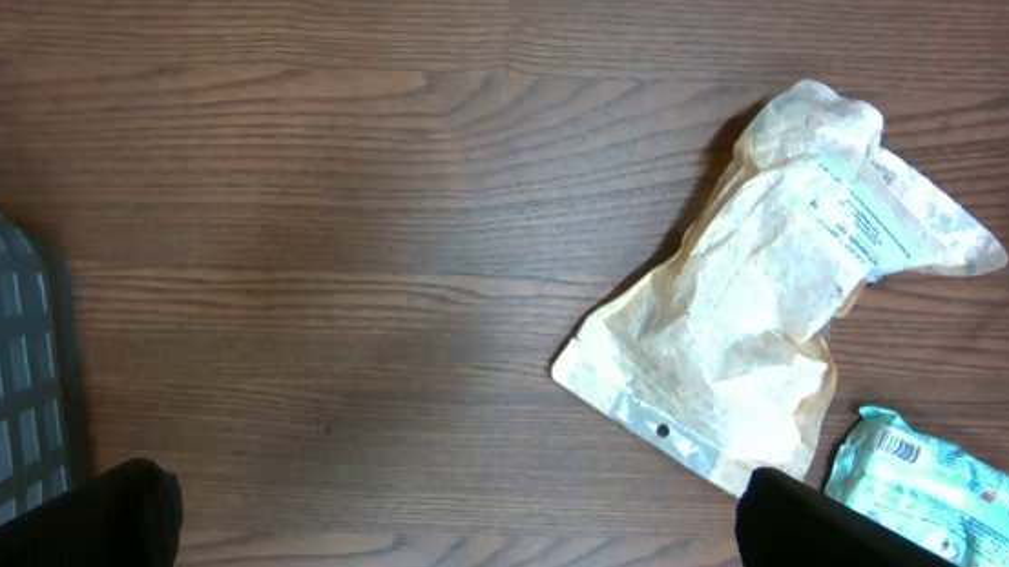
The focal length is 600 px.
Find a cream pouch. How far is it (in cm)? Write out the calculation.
Location: (759, 301)
Edge pixels: (643, 438), (906, 164)
Apparent span = sqrt((906 - 643)**2 + (438 - 164)**2) = 380 px
Actual span ~ 21.0 cm
Distance from the camera = focal length * actual span / apparent span = 600 * 21.0 / 380 = 33.2 cm
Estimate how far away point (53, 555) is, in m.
0.070
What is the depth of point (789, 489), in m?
0.084
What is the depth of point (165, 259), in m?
0.361
